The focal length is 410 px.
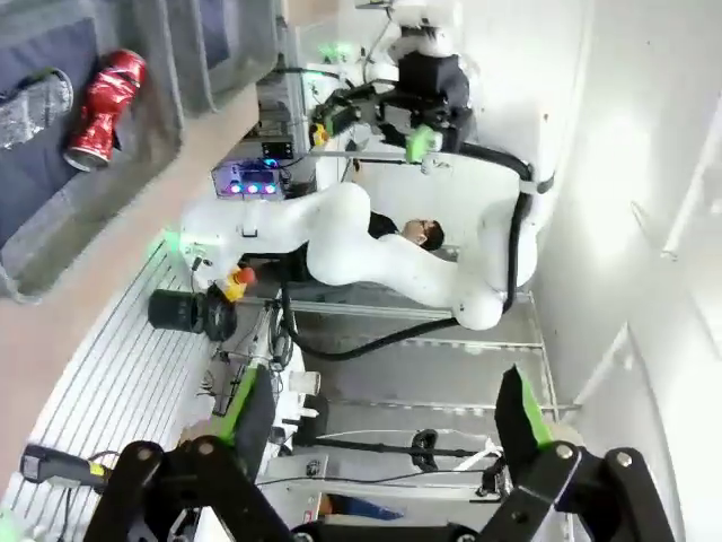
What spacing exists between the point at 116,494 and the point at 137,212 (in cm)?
47.3

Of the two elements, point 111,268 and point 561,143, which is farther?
point 561,143

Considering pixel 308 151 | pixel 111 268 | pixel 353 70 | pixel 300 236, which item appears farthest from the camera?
pixel 308 151

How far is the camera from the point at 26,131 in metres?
0.226

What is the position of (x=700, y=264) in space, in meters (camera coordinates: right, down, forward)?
(1.558, -0.056, 1.449)

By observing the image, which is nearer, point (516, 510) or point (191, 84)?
point (516, 510)

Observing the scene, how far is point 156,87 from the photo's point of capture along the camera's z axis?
1.259 ft

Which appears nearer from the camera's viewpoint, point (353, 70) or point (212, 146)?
point (212, 146)

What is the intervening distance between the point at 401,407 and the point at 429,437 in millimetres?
1574

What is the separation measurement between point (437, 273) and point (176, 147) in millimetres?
546

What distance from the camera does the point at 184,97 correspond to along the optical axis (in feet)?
1.528

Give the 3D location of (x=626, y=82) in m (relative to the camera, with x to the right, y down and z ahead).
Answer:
(1.651, -1.224, 2.006)

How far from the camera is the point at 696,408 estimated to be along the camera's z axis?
134.5 centimetres

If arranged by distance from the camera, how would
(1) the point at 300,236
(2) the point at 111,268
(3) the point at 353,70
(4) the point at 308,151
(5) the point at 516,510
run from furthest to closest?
(4) the point at 308,151
(3) the point at 353,70
(1) the point at 300,236
(2) the point at 111,268
(5) the point at 516,510

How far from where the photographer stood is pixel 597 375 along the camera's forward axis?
7.799ft

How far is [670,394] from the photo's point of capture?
1576mm

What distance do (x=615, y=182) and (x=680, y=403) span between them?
146.0cm

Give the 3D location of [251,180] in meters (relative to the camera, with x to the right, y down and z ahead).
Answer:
(-0.652, -0.551, 2.231)

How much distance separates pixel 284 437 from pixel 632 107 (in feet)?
8.395

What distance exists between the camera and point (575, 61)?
257.7cm

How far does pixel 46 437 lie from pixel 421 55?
2.342 ft

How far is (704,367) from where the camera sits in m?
1.338

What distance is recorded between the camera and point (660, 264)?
1775mm
